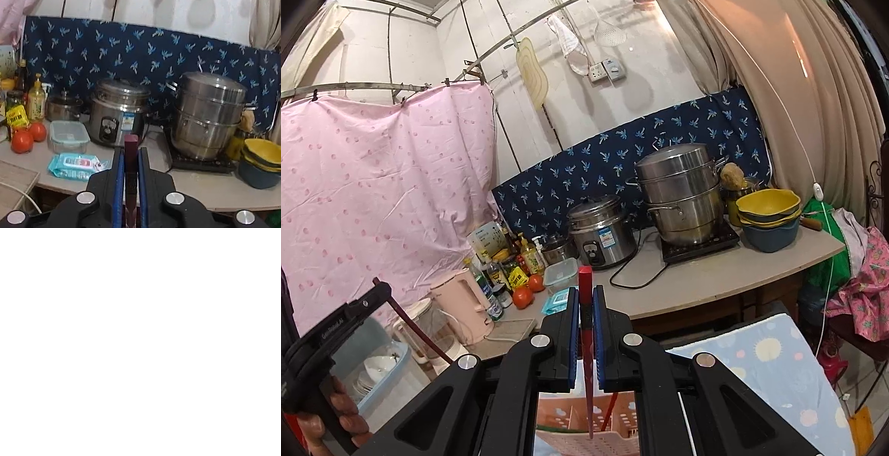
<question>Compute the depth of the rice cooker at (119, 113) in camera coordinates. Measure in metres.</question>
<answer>About 0.884 metres from the camera.</answer>
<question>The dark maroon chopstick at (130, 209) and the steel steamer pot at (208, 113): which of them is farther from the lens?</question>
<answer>It's the steel steamer pot.</answer>
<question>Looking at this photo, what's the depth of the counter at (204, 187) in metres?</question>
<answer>The depth is 0.782 metres.</answer>
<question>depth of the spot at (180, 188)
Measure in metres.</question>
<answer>0.755 metres, roughly.</answer>
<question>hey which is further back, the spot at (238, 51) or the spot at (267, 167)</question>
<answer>The spot at (238, 51) is the more distant one.</answer>
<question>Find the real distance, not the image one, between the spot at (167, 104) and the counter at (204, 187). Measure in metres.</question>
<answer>0.537 metres</answer>
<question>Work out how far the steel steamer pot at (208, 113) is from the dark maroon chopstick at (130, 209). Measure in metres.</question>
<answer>Just about 0.750 metres.</answer>
